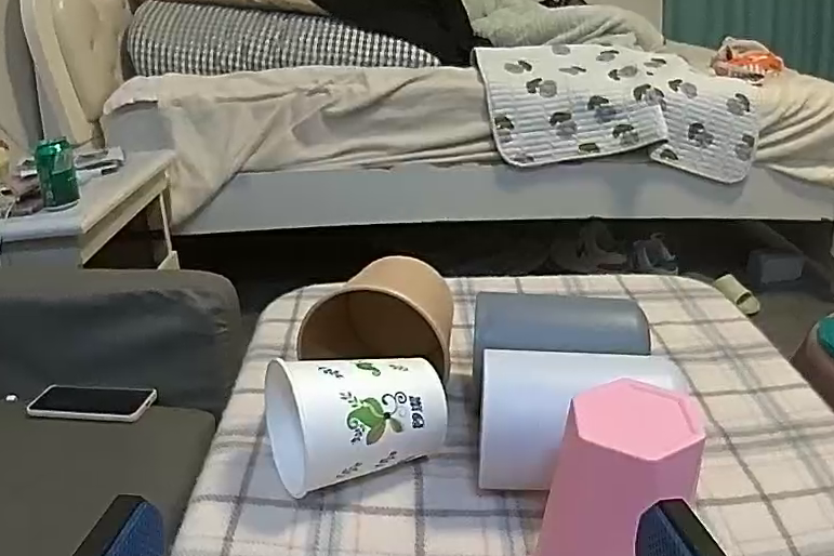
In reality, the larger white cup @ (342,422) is 2.3 inches wide.
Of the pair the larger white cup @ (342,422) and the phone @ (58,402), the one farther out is the phone.
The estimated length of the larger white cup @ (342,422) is 3.7 inches.
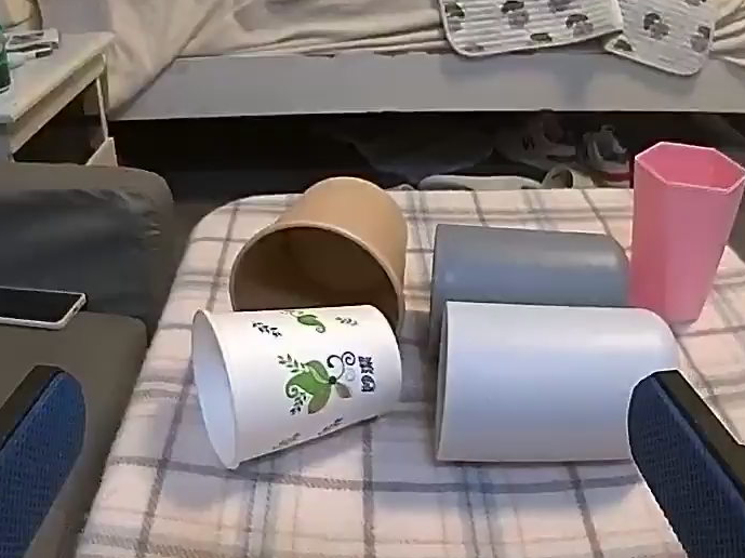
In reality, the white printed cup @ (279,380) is 2.3 inches wide.
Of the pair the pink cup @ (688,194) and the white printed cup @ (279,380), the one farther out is the pink cup.
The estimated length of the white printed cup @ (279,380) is 3.7 inches.
